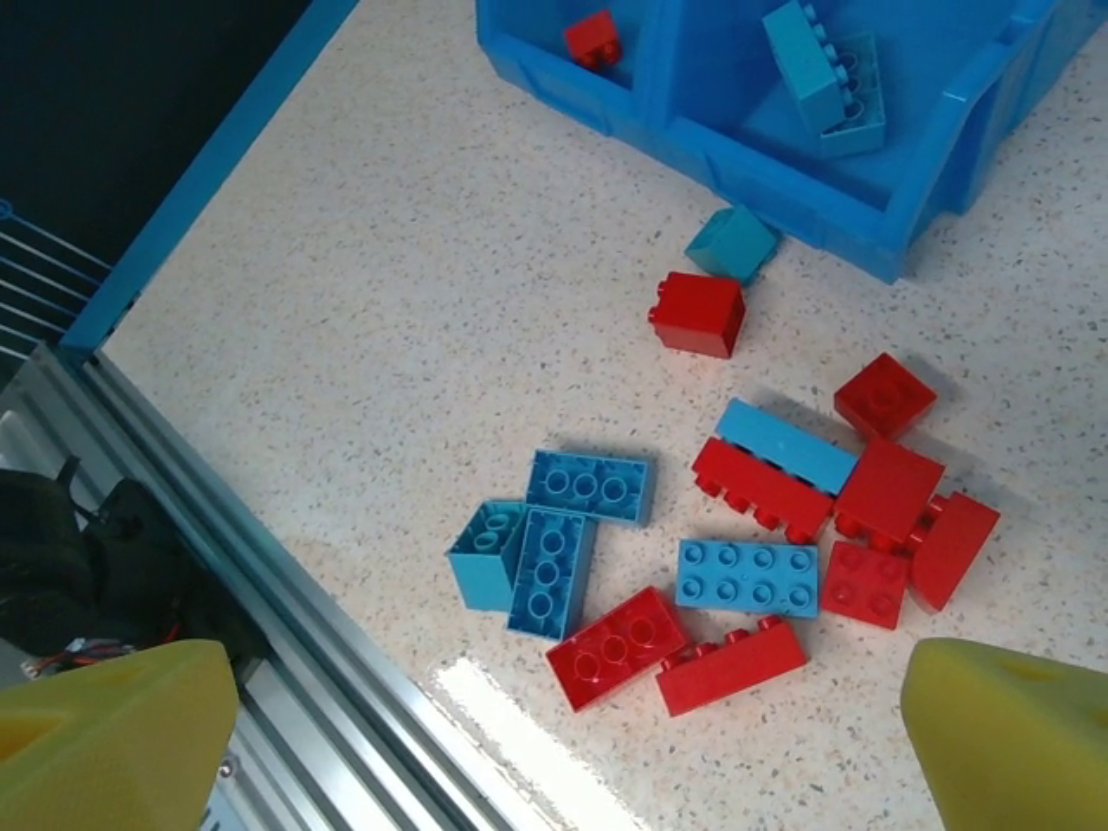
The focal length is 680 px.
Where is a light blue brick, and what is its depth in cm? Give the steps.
Location: (733, 243)
Endpoints: (706, 223), (759, 268)
Size in pixels = sqrt((759 - 706)**2 + (268 - 223)**2) = 70 px
Actual size ~ 3.9 cm
Distance = focal length * actual size / size in pixels = 680 * 3.9 / 70 = 37.9 cm
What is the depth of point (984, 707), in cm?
7.7
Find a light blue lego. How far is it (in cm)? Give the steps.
Location: (759, 579)
Endpoints: (677, 574), (817, 582)
Size in pixels = sqrt((817 - 677)**2 + (582 - 574)**2) = 140 px
Actual size ~ 6.3 cm
Distance = focal length * actual size / size in pixels = 680 * 6.3 / 140 = 30.6 cm
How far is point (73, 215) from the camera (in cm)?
59.1
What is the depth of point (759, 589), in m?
0.31
